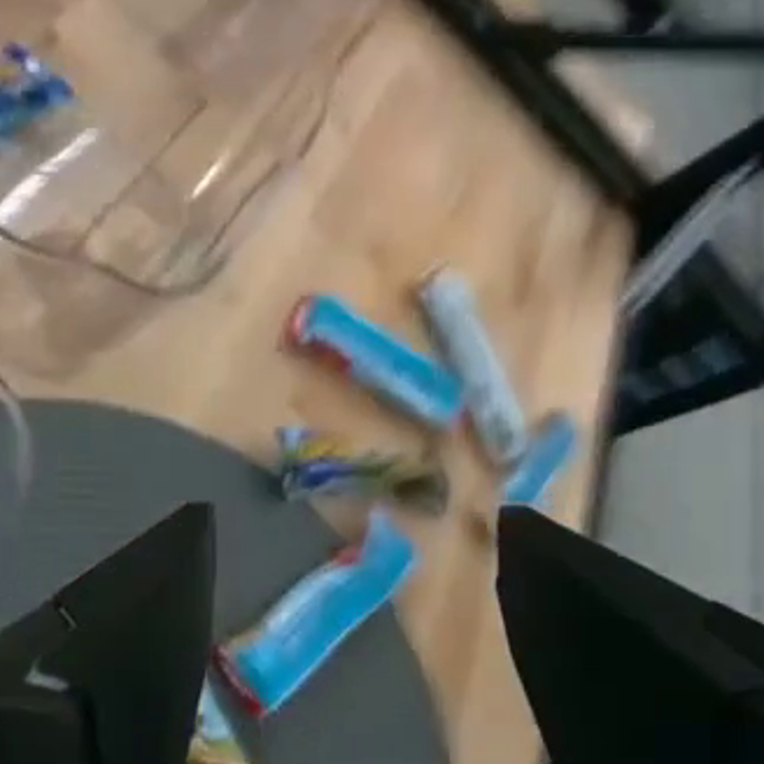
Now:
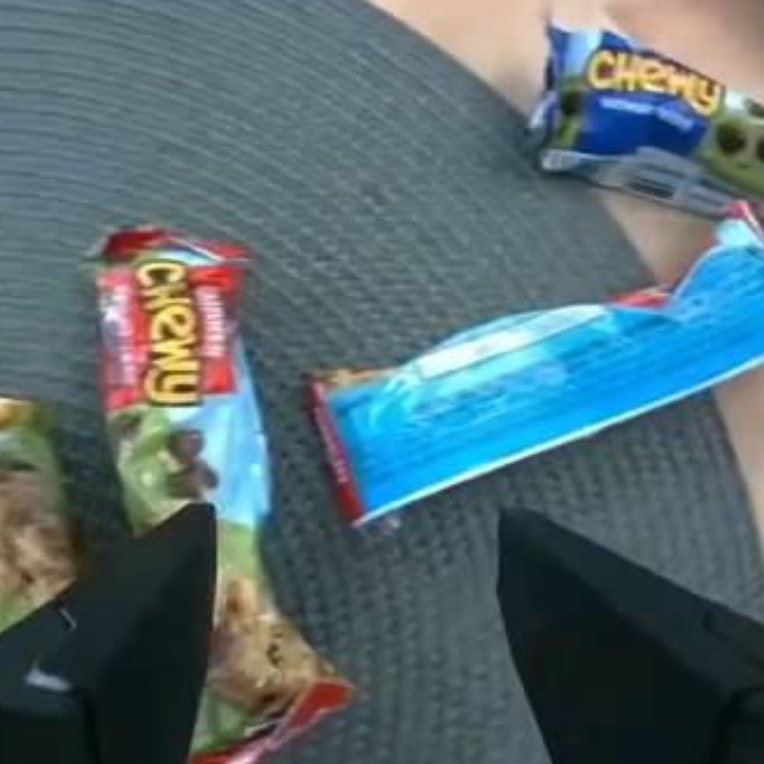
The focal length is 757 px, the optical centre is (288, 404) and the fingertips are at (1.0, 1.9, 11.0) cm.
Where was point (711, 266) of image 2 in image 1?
[372, 538]
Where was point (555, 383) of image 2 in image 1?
[326, 613]
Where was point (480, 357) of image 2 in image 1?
[293, 611]
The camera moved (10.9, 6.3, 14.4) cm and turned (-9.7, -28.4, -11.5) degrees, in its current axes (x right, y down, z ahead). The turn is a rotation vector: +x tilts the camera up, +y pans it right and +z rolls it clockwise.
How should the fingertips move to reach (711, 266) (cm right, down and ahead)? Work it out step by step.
Same point in image 1: (372, 538)
Lens distortion: small
With the camera's turn undone = (372, 538) rotated by (9.7, 28.4, 11.5) degrees = (781, 479)
Shift in y = 479 − 266 = 213 px
Pixels from centre = 479 − 404 = 75 px
Depth = (focal length × move down − pixels from centre × move ahead) / shift = (757 × 6.3 − 75 × 14.4) / 213 = (4769.1 − 1080) / 213 = 3689.1 / 213 = 17.3 cm
Right of the camera = (x − centre x) × depth / focal length = (711 − 288) × 17.3 / 757 = 9.7 cm
Down from the camera = (y − centre y) × depth / focal length = (266 − 404) × 17.3 / 757 = -3.2 cm
From the fingertips = (right, down, depth) − fingertips = (9.7, -3.2, 17.3) − (1.0, 1.9, 11.0) = (8.7, -5.1, 6.3) cm
Between the fingers? no
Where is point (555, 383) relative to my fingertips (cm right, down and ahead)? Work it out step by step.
Same point in image 1: (326, 613)
Lens distortion: small
With the camera's turn undone = (326, 613) rotated by (9.7, 28.4, 11.5) degrees = (698, 544)
Shift in y = 544 − 383 = 161 px
Pixels from centre = 544 − 404 = 140 px
Depth = (focal length × move down − pixels from centre × move ahead) / shift = (757 × 6.3 − 140 × 14.4) / 161 = (4769.1 − 2016) / 161 = 2753.1 / 161 = 17.1 cm
Right of the camera = (x − centre x) × depth / focal length = (555 − 288) × 17.1 / 757 = 6.0 cm
Down from the camera = (y − centre y) × depth / focal length = (383 − 404) × 17.1 / 757 = -0.5 cm
From the fingertips = (right, down, depth) − fingertips = (6.0, -0.5, 17.1) − (1.0, 1.9, 11.0) = (5.0, -2.4, 6.1) cm
Between the fingers? no
